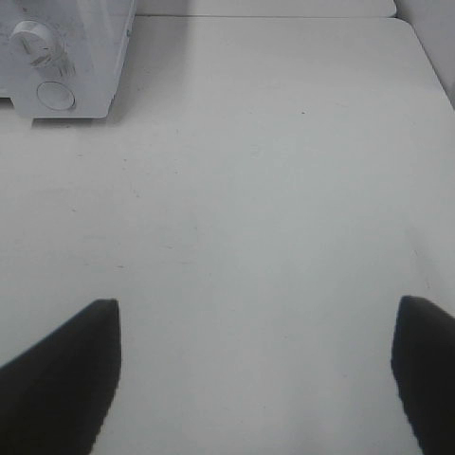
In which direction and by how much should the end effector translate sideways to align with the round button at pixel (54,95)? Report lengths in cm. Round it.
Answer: left by 20 cm
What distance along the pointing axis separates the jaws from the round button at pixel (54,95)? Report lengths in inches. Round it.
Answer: about 16 in
